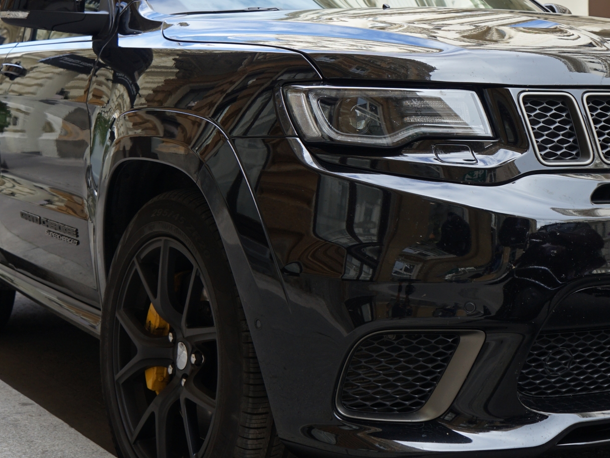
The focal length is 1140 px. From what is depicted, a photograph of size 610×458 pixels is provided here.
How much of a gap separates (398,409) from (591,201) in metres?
0.58

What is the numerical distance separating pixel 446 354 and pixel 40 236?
6.32 ft

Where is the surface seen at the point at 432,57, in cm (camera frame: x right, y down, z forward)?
(27, -36, 237)

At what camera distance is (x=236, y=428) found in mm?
2493

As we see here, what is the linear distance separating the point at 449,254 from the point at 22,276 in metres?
2.25

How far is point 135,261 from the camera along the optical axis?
2.94m

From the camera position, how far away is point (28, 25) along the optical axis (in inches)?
138

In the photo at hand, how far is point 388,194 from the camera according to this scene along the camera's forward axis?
2.23 m

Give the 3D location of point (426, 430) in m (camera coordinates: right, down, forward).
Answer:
(0.24, 0.40, 2.28)

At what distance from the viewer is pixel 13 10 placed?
3614mm

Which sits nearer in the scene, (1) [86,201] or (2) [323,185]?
(2) [323,185]

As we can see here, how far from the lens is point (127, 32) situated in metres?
3.23

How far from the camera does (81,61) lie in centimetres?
347

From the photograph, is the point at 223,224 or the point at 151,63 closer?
the point at 223,224

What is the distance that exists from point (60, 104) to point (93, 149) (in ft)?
1.36

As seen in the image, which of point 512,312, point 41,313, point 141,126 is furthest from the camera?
point 41,313

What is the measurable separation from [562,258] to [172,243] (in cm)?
97

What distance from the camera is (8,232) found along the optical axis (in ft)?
13.6

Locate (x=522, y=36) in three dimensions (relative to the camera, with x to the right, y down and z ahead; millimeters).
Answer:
(503, -445, 2604)

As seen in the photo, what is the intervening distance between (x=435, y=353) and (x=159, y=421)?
86cm

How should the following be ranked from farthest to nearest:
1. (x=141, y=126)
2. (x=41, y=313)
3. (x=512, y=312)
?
(x=41, y=313), (x=141, y=126), (x=512, y=312)

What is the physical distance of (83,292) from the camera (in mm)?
3530

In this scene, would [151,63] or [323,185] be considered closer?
[323,185]
